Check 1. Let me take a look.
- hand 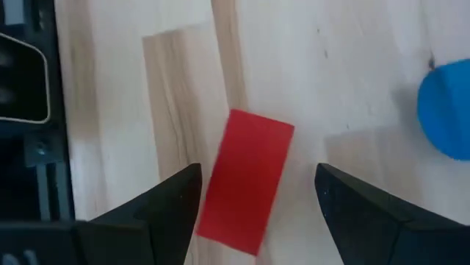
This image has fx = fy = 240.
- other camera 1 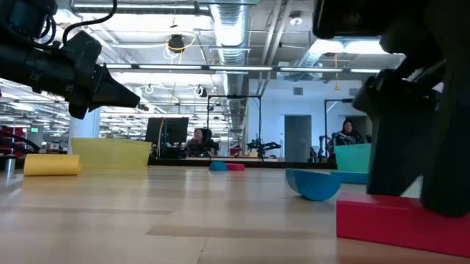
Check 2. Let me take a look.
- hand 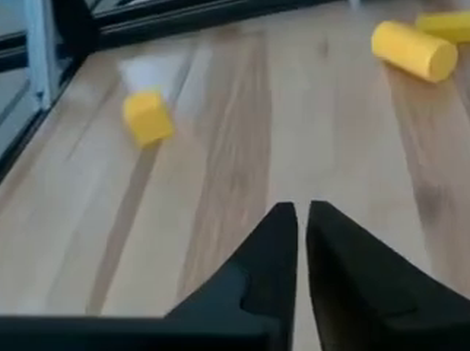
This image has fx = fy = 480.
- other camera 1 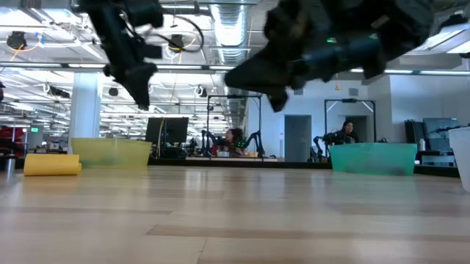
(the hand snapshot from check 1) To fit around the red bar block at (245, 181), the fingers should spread 3 cm.
